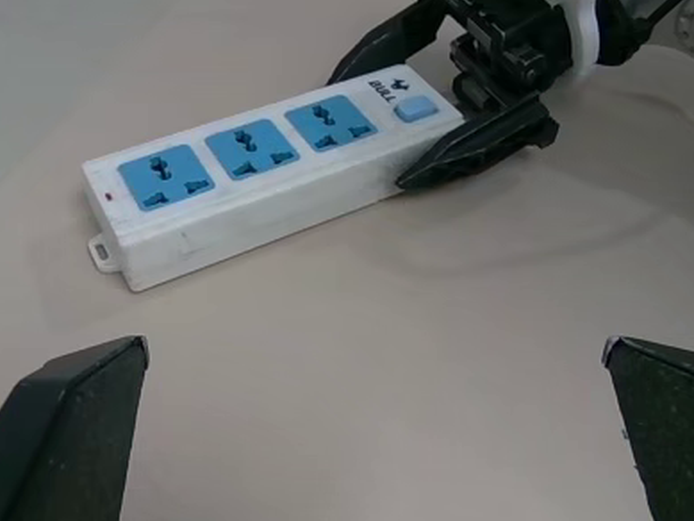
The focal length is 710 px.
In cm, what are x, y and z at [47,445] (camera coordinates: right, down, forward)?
(-2.9, 1.8, 6.6)

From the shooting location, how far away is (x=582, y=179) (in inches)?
14.58

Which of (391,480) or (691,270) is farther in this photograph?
(691,270)

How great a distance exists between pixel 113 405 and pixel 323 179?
9.48 inches

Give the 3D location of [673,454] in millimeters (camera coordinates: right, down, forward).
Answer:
(40, 24, 87)

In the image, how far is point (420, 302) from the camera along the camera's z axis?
309mm

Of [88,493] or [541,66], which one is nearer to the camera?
[88,493]

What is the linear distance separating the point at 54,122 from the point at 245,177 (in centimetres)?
12.9

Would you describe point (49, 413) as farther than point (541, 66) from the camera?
No

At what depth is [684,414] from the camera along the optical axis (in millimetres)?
85

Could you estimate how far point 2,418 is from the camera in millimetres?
69

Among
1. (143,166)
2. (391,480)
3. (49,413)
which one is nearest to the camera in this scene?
(49,413)

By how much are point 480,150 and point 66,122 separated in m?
0.214

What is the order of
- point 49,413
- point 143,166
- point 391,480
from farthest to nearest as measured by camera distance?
1. point 143,166
2. point 391,480
3. point 49,413

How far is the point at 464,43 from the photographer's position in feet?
1.228

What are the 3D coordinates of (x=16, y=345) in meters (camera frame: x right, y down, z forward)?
(-0.135, 0.035, 0.278)

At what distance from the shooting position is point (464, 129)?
1.100 ft

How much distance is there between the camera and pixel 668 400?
0.290 ft

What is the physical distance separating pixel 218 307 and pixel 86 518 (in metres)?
0.225

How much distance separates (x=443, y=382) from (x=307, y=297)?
6.9cm

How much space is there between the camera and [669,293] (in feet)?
1.064

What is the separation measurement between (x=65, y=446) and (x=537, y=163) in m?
0.340

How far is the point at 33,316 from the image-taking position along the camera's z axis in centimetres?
28.7
